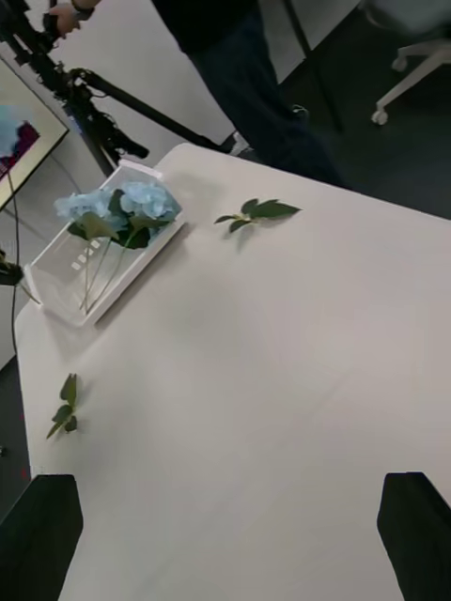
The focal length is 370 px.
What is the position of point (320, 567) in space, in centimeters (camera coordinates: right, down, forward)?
(9.3, 24.8, 34.0)

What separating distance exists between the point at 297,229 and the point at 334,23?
8.755ft

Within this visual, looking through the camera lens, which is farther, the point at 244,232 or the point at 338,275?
the point at 244,232

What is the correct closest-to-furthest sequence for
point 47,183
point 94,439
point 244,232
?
point 94,439
point 244,232
point 47,183

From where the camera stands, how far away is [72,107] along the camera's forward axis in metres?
1.114

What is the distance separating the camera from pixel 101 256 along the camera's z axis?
3.096 ft

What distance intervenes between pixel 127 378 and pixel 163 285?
19.5cm

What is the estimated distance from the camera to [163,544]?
17.29 inches

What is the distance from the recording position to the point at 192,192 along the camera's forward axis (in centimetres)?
87.6

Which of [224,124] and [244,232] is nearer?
[244,232]

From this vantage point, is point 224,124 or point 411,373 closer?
point 411,373

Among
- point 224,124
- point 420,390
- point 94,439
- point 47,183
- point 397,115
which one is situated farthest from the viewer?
point 224,124

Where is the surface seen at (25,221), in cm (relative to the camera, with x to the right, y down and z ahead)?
(-113.5, -47.1, 213.7)

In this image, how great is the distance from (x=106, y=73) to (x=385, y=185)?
5.262 feet

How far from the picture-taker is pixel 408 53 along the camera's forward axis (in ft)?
5.964

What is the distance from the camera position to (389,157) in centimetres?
160.0

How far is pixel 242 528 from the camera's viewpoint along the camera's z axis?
398mm

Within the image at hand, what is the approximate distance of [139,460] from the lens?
0.529m

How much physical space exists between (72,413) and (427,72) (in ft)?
6.471

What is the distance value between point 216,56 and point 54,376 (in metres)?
0.945

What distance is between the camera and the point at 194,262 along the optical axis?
717mm

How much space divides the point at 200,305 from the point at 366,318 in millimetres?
284

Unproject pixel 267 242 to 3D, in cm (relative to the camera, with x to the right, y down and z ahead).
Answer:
(7.9, -10.0, 62.7)
